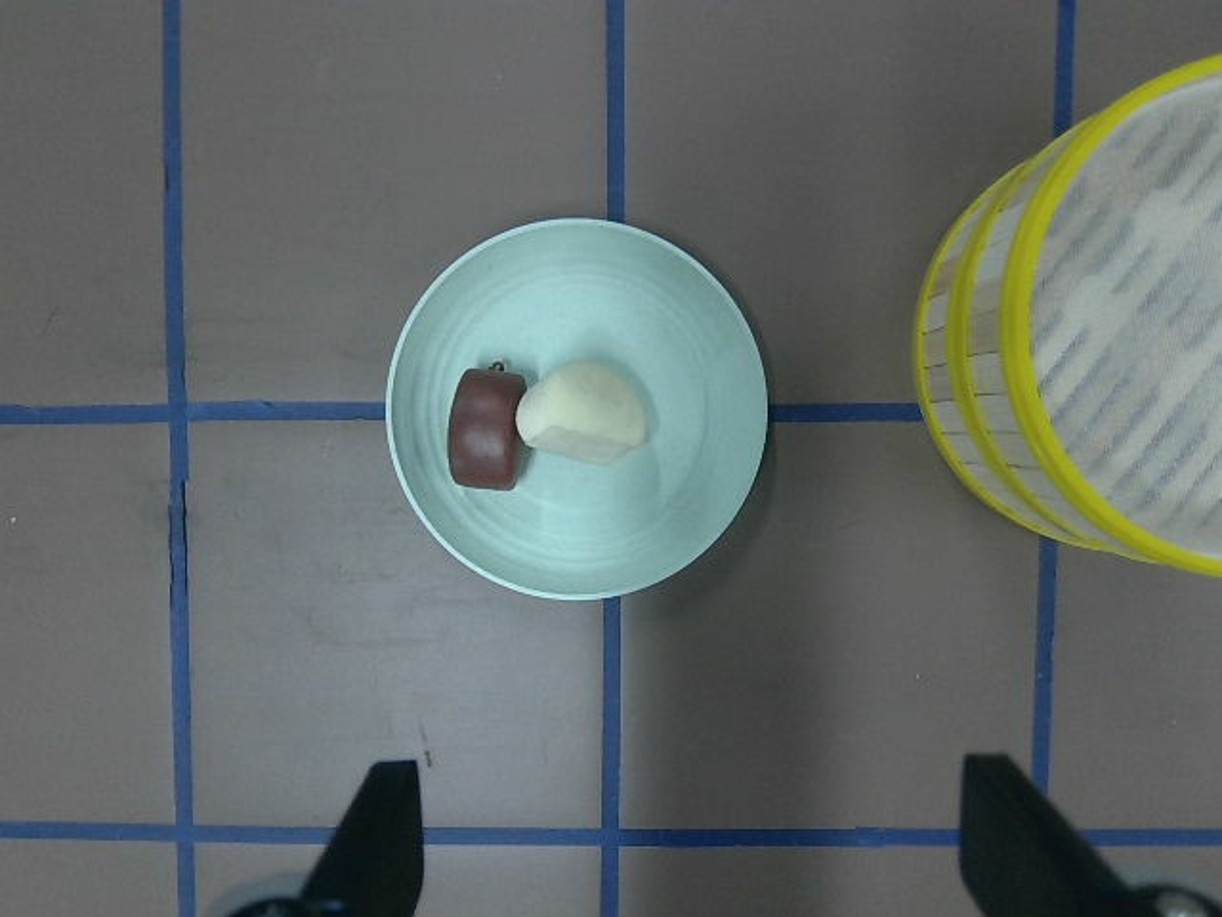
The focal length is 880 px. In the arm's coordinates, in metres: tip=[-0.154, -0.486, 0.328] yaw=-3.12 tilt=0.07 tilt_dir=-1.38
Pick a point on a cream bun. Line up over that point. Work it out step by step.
Cream bun: at (587, 417)
Spot straight below the gripper: (646, 545)
Error right in the picture ≈ -0.030 m
Error up in the picture ≈ 0.069 m
Picture right, in the arm's axes = (cos(yaw), sin(yaw)) = (cos(-3.12), sin(-3.12)) = (-1.000, -0.022)
Picture up, in the arm's axes = (-sin(yaw), cos(yaw)) = (0.022, -1.000)
Move = error right × picture right + error up × picture up = -0.030 × (-1.000, -0.022) + 0.069 × (0.022, -1.000) = (0.032, -0.068) m
Goal = tip + move = (-0.154, -0.486) + (0.032, -0.068) = (-0.122, -0.554) m
Length of the move = √(0.032² + (-0.068)²) = 0.075 m
Lined up to begin with (within 0.02 m)? 0.075 ≥ 0.02, so no
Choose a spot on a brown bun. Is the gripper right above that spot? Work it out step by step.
Brown bun: at (487, 428)
Spot straight below the gripper: (646, 545)
Error right in the picture ≈ -0.081 m
Error up in the picture ≈ 0.064 m
Picture right, in the arm's axes = (cos(yaw), sin(yaw)) = (cos(-3.12), sin(-3.12)) = (-1.000, -0.022)
Picture up, in the arm's axes = (-sin(yaw), cos(yaw)) = (0.022, -1.000)
Move = error right × picture right + error up × picture up = -0.081 × (-1.000, -0.022) + 0.064 × (0.022, -1.000) = (0.082, -0.062) m
Goal = tip + move = (-0.154, -0.486) + (0.082, -0.062) = (-0.072, -0.548) m
Length of the move = √(0.082² + (-0.062)²) = 0.103 m
Lined up (within 0.02 m)? 0.103 ≥ 0.02, so no
